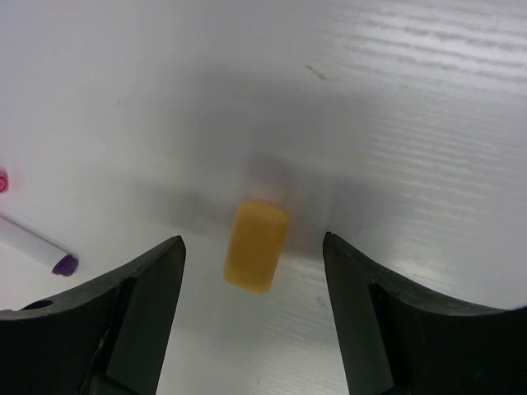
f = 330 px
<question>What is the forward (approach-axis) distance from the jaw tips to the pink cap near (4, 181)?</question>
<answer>45mm</answer>
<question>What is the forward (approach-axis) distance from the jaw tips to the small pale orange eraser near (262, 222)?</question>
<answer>6mm</answer>
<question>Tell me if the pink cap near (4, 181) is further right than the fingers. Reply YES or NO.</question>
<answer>NO</answer>
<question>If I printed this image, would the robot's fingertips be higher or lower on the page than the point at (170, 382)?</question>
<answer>higher</answer>
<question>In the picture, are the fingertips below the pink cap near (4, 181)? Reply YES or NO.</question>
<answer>YES</answer>
